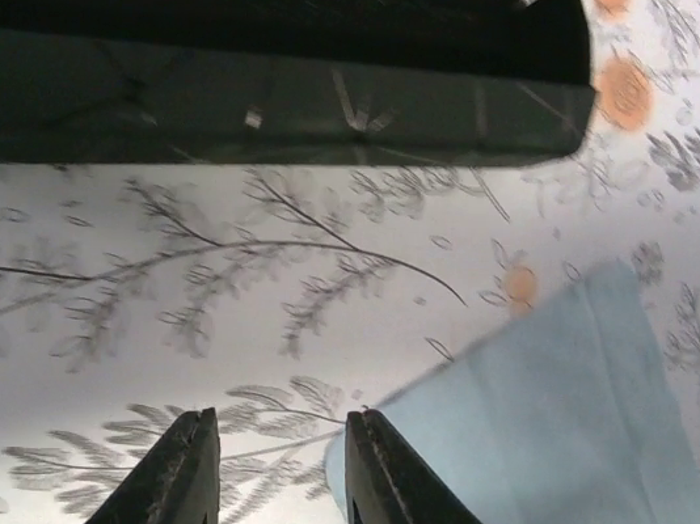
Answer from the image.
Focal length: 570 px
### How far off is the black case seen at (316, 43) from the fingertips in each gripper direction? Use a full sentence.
In the tool frame, the black case seen at (316, 43) is offset from the fingertips by 1.0cm right, 5.3cm up and 9.7cm forward.

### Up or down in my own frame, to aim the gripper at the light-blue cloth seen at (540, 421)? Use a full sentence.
In the gripper frame, the vertical direction toward the light-blue cloth seen at (540, 421) is down.

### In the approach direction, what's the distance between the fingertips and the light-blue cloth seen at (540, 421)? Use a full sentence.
Moving straight along its axis, the tool tip reaches the level of the light-blue cloth seen at (540, 421) after 7.5cm.

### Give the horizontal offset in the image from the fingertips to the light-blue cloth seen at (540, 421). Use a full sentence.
Seen from the wrist camera, the light-blue cloth seen at (540, 421) is offset from the fingertips by 8.8cm right.

